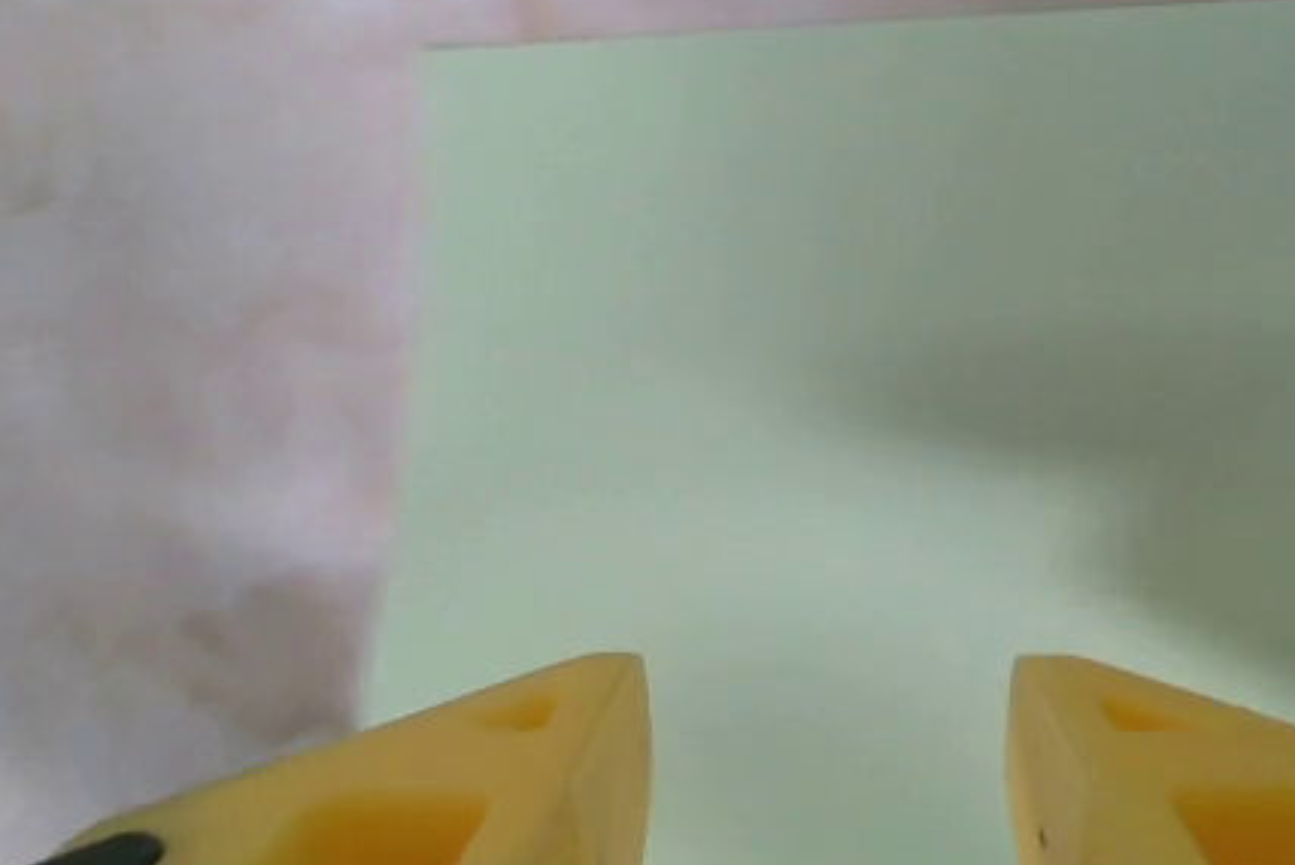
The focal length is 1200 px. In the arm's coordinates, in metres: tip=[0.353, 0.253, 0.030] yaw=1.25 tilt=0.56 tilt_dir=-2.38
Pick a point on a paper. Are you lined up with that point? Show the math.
Paper: pixel (862, 365)
Where the gripper would land: (944, 592)
Error right in the image ≈ -0.008 m
Error up in the image ≈ 0.022 m
Image right, in the arm's axes = (cos(yaw), sin(yaw)) = (cos(1.25), sin(1.25)) = (0.315, 0.949)
Image up, in the arm's axes = (-sin(yaw), cos(yaw)) = (-0.949, 0.315)
Move = error right × image right + error up × image up = -0.008 × (0.315, 0.949) + 0.022 × (-0.949, 0.315) = (-0.023, -0.001) m
Target = tip + move = (0.353, 0.253) + (-0.023, -0.001) = (0.330, 0.252) m
Length of the move = √((-0.023)² + (-0.001)²) = 0.023 m
Lined up (within 0.02 m)? 0.023 ≥ 0.02, so no
